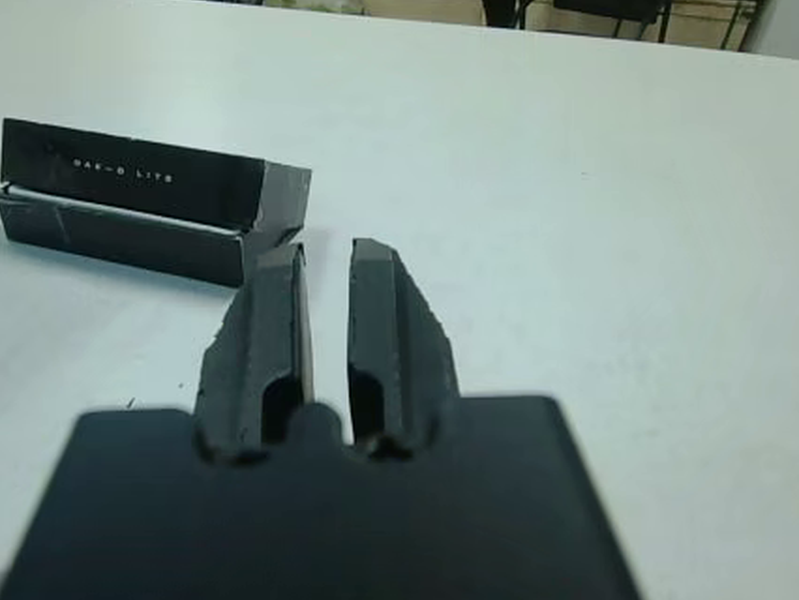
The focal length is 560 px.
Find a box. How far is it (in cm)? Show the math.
Pixel: (113, 239)
Opposite edges: (2, 182), (296, 231)
Size in pixels = √((296 - 2)² + (231 - 182)²) = 298 px
Actual size ≈ 12.4 cm
Depth = focal length × actual size / size in pixels = 560 × 12.4 / 298 = 23.3 cm
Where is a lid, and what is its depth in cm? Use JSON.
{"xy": [134, 173], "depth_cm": 21.6}
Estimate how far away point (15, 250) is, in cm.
23.0
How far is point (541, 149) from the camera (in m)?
0.346
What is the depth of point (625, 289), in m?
0.225
